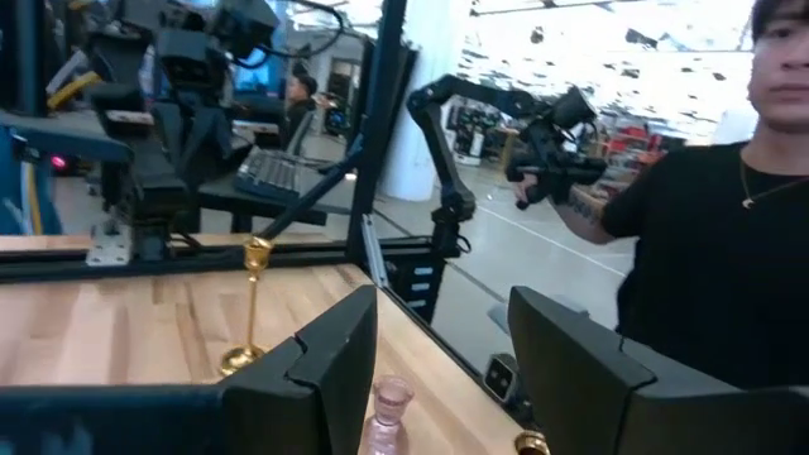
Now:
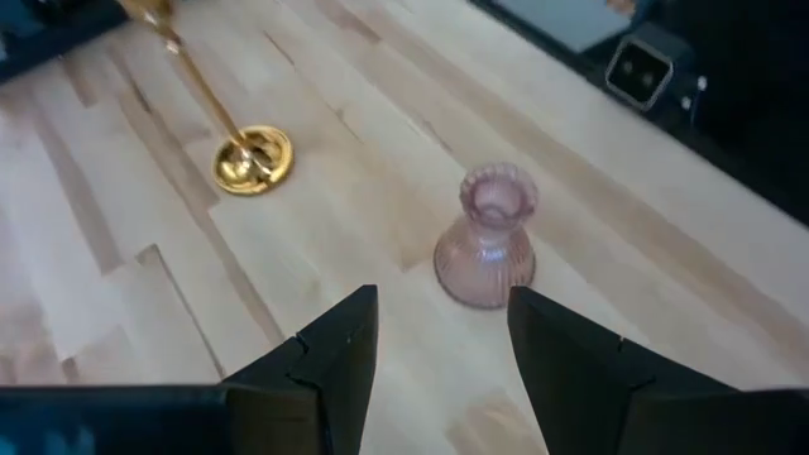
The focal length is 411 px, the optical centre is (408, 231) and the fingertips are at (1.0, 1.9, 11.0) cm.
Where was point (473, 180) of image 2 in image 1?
[380, 383]
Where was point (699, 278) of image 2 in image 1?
out of view
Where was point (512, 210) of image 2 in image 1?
[398, 399]
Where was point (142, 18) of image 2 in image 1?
[249, 262]
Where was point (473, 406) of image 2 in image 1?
out of view
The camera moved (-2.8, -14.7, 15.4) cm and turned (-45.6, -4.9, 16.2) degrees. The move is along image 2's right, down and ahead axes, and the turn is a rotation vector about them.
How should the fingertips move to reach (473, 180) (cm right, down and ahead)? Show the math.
Match in image 1: (380, 383)
Lens distortion: small
Without the rotation = (380, 383) rotated by (45.6, 4.9, -16.2) degrees = (412, 38)
Disparity in y = 38 - 180 = -142 px
Pixels from centre = 38 - 231 = -193 px
Depth = (focal length * move down - pixels from centre * move ahead) / disparity = (411 * (-14.7) - (-193) * 15.4) / (-142) = (-6041.7 - (-2972.2)) / (-142) = -3069.5 / (-142) = 21.6 cm
Right of the camera = (x - centre x) * depth / focal length = (473 - 408) * 21.6 / 411 = 3.4 cm
Down from the camera = (y - centre y) * depth / focal length = (180 - 231) * 21.6 / 411 = -2.7 cm
From the fingertips = (right, down, depth) - fingertips = (3.4, -2.7, 21.6) - (1.0, 1.9, 11.0) = (2.4, -4.6, 10.6) cm
If I closed now, would that point be between the fingertips? no
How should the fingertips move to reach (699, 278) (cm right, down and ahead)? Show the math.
Match in image 1: out of view, so can't triangulate
Estimated depth ~ 26.5 cm
Right of the camera ~ 19.1 cm
Down from the camera ~ 3.1 cm
From the fingertips = (right, down, depth) - fingertips = (19.1, 3.1, 26.5) - (1.0, 1.9, 11.0) = (18.1, 1.2, 15.5) cm
If I closed now, would that point be between the fingertips? no
